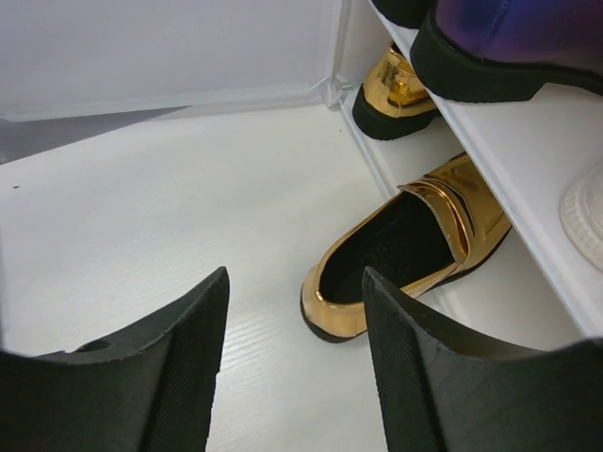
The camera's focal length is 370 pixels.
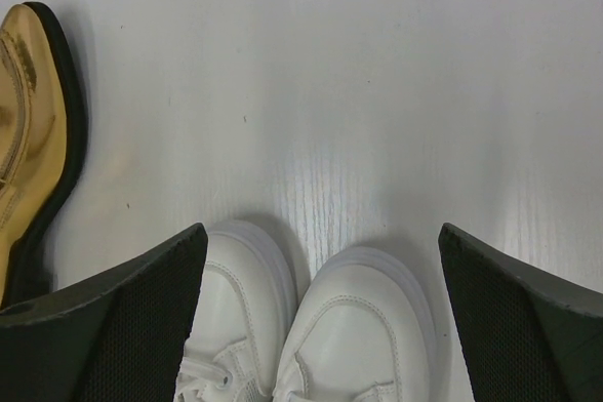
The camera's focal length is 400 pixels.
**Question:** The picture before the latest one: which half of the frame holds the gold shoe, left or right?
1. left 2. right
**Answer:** 2.

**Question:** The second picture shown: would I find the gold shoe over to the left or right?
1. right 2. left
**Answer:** 2.

